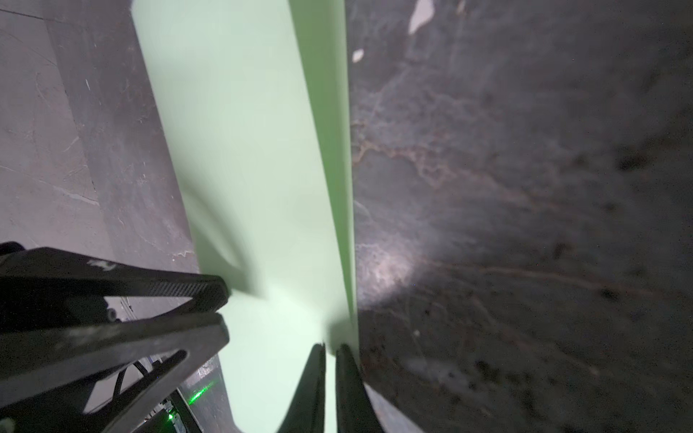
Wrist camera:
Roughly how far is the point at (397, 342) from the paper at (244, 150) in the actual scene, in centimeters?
8
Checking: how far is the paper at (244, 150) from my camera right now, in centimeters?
9
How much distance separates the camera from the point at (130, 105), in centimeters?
18
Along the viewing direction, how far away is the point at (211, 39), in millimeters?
88
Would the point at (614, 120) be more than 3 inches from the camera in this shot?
No.
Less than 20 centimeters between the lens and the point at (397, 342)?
Yes.
